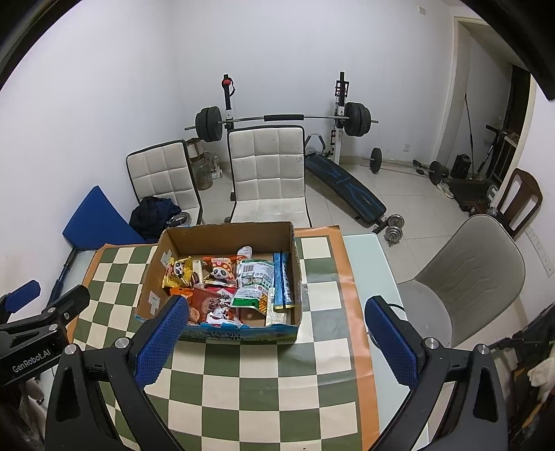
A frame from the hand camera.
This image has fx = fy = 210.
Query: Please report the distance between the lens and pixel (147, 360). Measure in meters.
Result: 0.064 m or so.
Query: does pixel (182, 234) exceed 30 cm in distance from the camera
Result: yes
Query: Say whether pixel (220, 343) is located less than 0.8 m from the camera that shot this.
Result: yes
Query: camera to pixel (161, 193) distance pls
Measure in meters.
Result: The camera is 1.106 m from pixel (161, 193).
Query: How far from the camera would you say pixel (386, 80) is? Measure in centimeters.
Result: Approximately 152.7 cm.
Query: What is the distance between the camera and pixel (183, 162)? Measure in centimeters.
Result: Roughly 101.7 cm.
